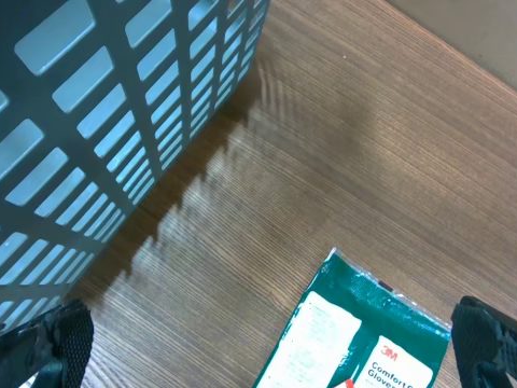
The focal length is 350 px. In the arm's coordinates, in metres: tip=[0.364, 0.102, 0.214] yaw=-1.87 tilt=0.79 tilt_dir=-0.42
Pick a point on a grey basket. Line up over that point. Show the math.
Grey basket: at (81, 85)
Going straight down, the gripper lands at: (240, 315)
Error right in the picture ≈ -0.070 m
Error up in the picture ≈ 0.080 m
Picture right, in the arm's axes = (cos(yaw), sin(yaw)) = (cos(-1.87), sin(-1.87)) = (-0.295, -0.956)
Picture up, in the arm's axes = (-sin(yaw), cos(yaw)) = (0.956, -0.295)
Move = error right × picture right + error up × picture up = -0.070 × (-0.295, -0.956) + 0.080 × (0.956, -0.295) = (0.097, 0.043) m
Goal = tip + move = (0.364, 0.102) + (0.097, 0.043) = (0.461, 0.145) m
Distance to move = √(0.097² + 0.043²) = 0.106 m
Lined up to begin with (within 0.02 m)? 0.106 ≥ 0.02, so no
